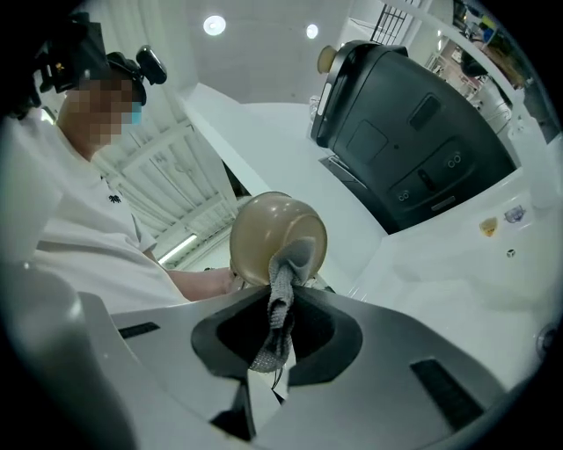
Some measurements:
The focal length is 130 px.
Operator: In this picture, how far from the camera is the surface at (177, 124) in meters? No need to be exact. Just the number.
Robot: 1.13
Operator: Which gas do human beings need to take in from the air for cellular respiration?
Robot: Human beings need to take in oxygen for cellular respiration.
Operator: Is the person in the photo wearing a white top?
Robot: Yes, the person is wearing a white top.
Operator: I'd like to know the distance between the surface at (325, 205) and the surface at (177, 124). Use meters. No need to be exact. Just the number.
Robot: 1.90
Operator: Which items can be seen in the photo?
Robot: The photo shows a person in a white shirt, a translucent brownish bowl, a grey cloth, gripper jaws, a large dark case-like object and ceiling lights.
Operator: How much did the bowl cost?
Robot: The price of the bowl cannot be determined from the photo.
